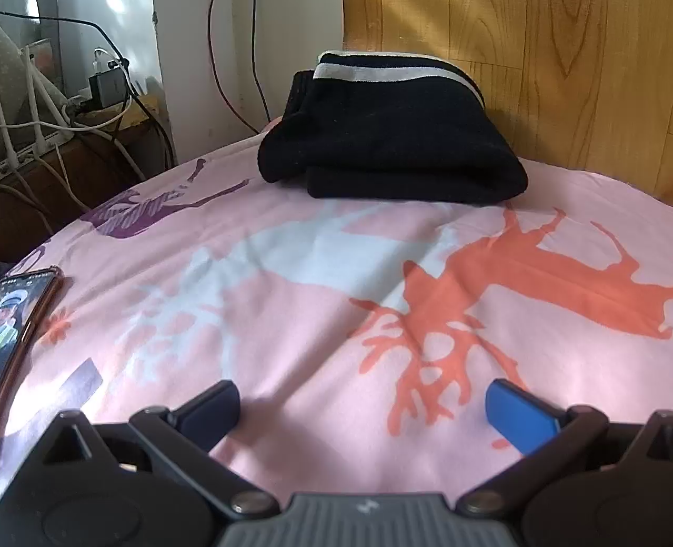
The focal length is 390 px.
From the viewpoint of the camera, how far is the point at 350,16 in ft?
1.421

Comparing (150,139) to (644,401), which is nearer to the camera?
(644,401)

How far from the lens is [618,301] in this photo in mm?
180

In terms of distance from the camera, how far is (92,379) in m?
0.161

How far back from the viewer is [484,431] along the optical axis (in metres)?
0.132

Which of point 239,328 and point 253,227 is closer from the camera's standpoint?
point 239,328

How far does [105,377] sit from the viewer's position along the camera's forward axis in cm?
16.2

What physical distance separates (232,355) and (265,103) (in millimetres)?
495

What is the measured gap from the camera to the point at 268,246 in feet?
0.774

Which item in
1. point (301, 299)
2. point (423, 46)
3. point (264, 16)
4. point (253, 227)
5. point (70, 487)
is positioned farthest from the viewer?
point (264, 16)

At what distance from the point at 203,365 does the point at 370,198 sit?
170 millimetres

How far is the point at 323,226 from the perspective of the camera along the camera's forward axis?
253mm

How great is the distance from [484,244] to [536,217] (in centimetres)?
6.8

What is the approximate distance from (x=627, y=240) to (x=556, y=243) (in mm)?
72

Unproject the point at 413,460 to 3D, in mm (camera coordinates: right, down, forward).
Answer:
(26, 66, 125)

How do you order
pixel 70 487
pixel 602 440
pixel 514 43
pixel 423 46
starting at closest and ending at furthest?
pixel 70 487 → pixel 602 440 → pixel 514 43 → pixel 423 46

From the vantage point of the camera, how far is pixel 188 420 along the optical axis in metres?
0.101

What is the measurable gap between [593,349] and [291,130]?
0.264 metres

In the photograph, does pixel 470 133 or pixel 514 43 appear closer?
pixel 470 133

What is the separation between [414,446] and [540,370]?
0.067m

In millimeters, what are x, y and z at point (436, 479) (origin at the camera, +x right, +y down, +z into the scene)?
(34, 71, 119)

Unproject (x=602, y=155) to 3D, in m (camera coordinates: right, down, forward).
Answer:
(0.291, -0.137, 0.350)

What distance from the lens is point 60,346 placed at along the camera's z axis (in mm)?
177
